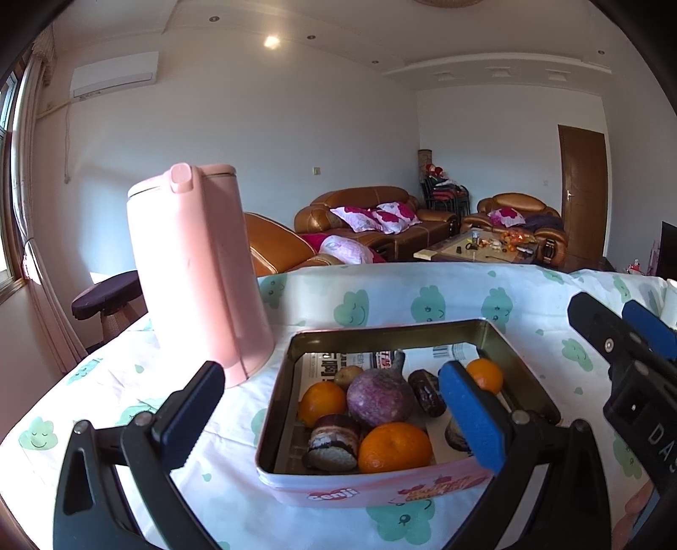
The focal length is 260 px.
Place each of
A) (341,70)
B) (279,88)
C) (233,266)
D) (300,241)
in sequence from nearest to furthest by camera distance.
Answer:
1. (233,266)
2. (300,241)
3. (279,88)
4. (341,70)

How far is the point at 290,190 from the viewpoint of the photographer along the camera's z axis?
2.560 m

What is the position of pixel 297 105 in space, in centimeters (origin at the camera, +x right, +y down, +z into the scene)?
(-37.1, -203.9, 232.2)

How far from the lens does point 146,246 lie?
6.88 inches

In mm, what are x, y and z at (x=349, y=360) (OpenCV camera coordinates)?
(18, 72, 256)

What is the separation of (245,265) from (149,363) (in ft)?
0.601

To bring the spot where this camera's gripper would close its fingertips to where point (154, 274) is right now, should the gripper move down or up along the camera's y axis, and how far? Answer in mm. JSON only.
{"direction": "up", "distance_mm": 47}

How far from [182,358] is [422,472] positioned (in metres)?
0.215

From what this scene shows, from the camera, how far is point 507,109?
266.5 centimetres

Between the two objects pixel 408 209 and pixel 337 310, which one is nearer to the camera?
pixel 337 310

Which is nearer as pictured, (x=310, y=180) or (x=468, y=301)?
(x=468, y=301)

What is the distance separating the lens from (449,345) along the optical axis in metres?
0.252

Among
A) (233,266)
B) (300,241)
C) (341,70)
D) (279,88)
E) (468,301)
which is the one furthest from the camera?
(341,70)

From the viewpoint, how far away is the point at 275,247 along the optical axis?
1.141m

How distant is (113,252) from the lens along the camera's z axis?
4.901 ft

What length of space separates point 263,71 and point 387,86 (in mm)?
2257

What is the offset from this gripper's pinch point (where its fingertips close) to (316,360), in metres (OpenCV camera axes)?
(-0.015, 0.037, 0.125)

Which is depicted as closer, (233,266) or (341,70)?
(233,266)

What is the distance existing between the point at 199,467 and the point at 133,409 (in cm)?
12.2

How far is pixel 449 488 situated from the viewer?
0.113 m

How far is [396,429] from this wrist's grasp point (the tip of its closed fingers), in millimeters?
68

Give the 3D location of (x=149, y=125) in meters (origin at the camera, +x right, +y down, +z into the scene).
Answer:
(-1.494, -1.352, 1.414)

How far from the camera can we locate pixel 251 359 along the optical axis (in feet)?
0.843

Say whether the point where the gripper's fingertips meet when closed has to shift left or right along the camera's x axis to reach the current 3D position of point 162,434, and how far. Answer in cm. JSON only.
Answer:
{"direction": "left", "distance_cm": 4.9}

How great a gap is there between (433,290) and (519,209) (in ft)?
12.614

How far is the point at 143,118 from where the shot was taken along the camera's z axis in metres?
1.347

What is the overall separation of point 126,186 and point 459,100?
191.31 inches
